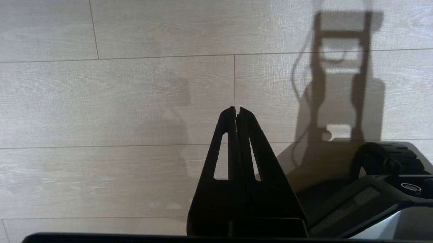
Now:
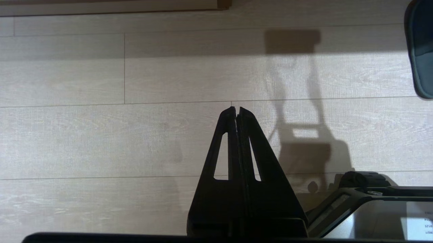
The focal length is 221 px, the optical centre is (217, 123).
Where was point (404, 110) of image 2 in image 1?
out of view
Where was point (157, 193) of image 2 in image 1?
[150, 162]
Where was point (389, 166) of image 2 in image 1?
[417, 133]
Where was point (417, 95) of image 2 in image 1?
out of view
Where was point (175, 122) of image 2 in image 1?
[164, 82]
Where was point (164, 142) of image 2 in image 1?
[154, 107]
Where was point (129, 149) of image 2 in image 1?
[112, 115]
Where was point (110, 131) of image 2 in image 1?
[87, 94]
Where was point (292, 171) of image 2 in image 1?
[303, 139]
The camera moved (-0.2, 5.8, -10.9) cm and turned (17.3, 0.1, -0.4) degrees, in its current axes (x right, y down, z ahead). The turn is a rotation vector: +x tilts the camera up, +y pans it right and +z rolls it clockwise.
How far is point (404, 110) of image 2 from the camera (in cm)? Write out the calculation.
Same point in image 1: out of view, so can't triangulate
Depth by eye ≈ 57.4 cm
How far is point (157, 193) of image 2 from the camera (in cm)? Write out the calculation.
Same point in image 1: (150, 162)
Lens distortion: small
With the camera's turn undone = (150, 162) rotated by (-17.3, -0.1, 0.4) degrees = (142, 237)
Parallax in y = 237 - 193 = 44 px
Pixels from centre = 237 - 123 = 114 px
Depth = (focal length · move down - pixels from centre · move ahead) / parallax = (221 · 5.8 - 114 · (-10.9)) / 44 = (1281.8 - (-1242.6)) / 44 = 2524.4 / 44 = 57.4 cm
